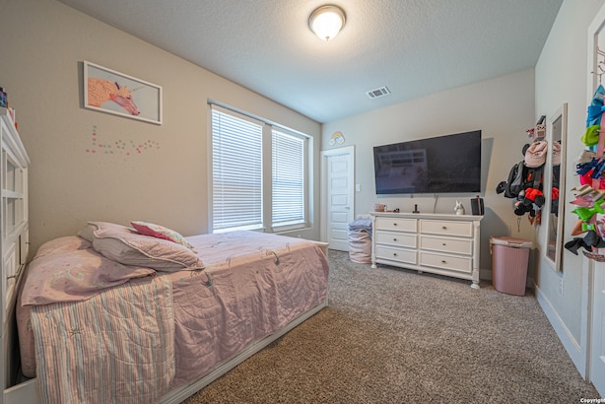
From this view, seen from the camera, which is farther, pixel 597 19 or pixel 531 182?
pixel 531 182

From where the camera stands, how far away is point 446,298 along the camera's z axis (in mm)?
2305

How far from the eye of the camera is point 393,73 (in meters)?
2.69

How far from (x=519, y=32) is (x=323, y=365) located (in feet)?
10.7

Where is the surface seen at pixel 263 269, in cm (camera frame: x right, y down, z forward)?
(-28, 49, 162)

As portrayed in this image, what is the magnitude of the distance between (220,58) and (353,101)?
2010 millimetres

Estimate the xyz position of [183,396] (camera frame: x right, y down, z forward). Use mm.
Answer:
(-630, 1036, 1200)

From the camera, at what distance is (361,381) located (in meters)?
1.27

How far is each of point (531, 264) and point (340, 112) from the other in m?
3.40

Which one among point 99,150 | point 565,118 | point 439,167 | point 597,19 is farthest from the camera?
point 439,167

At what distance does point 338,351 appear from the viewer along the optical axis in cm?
153

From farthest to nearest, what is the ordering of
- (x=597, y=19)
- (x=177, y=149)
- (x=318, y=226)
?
(x=318, y=226) → (x=177, y=149) → (x=597, y=19)

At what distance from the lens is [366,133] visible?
393cm

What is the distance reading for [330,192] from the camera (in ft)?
14.8

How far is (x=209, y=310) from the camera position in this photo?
4.22 feet

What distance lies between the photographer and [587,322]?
1245 mm

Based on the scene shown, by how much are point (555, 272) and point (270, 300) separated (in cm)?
235

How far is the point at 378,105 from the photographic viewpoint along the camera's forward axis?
3673 mm

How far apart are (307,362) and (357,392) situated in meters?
0.35

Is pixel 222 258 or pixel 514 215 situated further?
pixel 514 215

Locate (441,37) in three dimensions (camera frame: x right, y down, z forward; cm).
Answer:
(135, -158, 207)

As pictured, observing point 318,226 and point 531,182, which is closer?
point 531,182

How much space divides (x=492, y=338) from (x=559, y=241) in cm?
91
